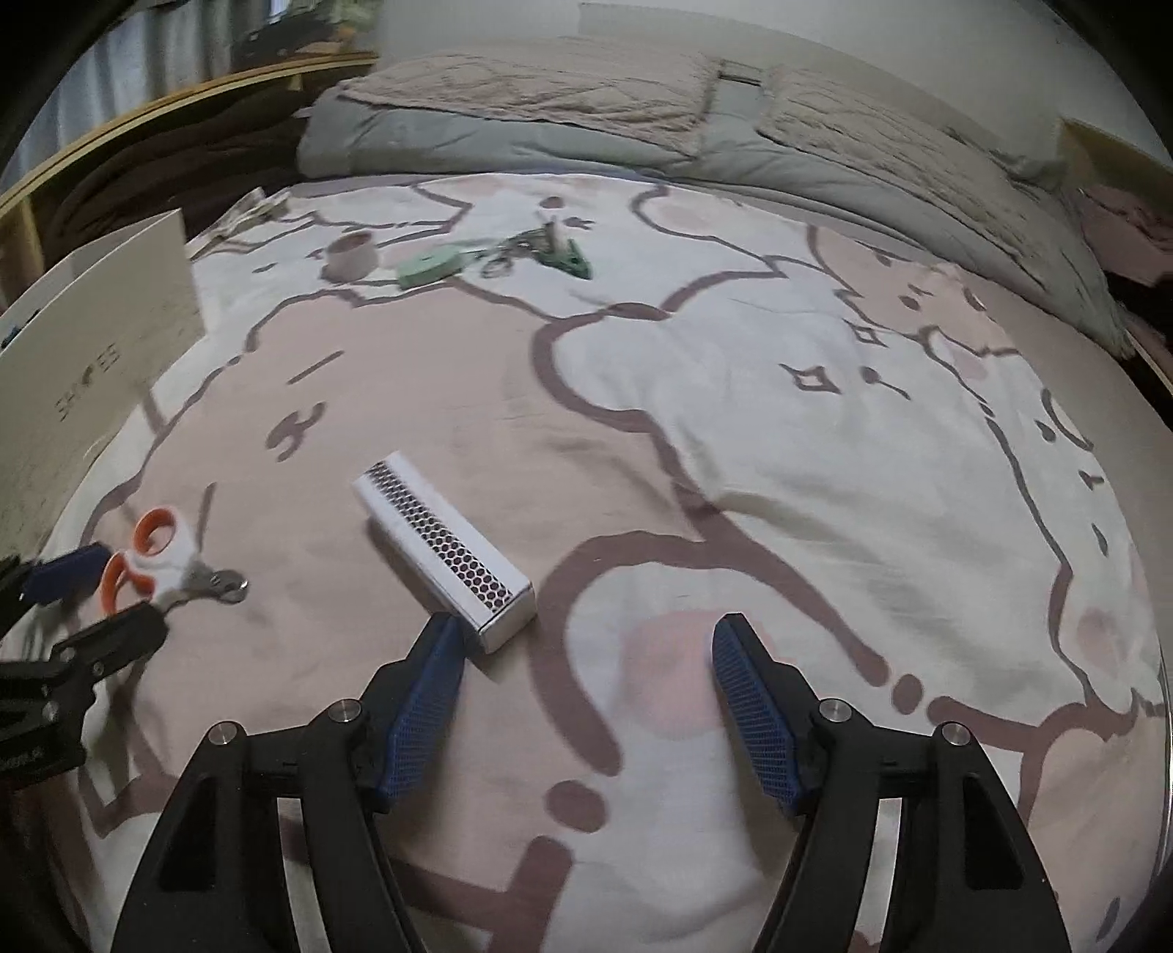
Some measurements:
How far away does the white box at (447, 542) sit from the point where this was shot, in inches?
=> Roughly 4.6 inches from the viewpoint.
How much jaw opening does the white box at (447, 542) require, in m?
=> Best guess: 0.020 metres.
